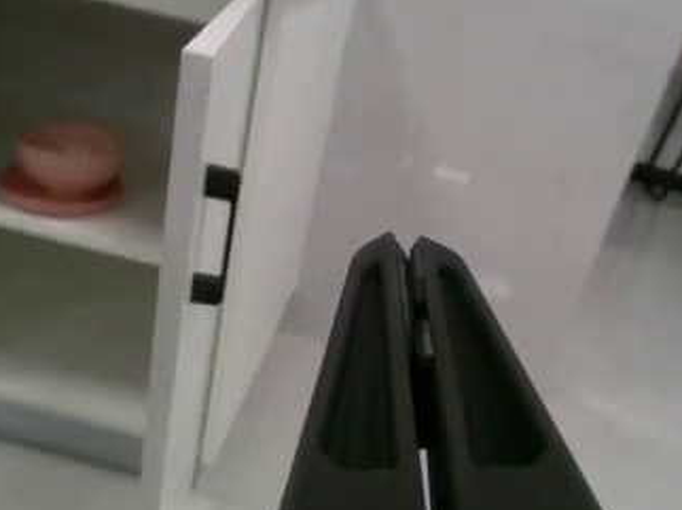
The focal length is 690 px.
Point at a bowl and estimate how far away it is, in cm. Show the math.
Pixel: (68, 151)
Edges: (18, 159), (119, 159)
Size in the image = 119 − 18 = 101 px
Real size ≈ 13.9 cm
Depth = focal length × real size / size in the image = 690 × 13.9 / 101 = 95.0 cm
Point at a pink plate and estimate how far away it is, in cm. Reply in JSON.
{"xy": [20, 191], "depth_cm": 95.1}
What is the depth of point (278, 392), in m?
1.309
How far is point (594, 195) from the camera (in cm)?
139.9
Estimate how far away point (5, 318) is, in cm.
116.4
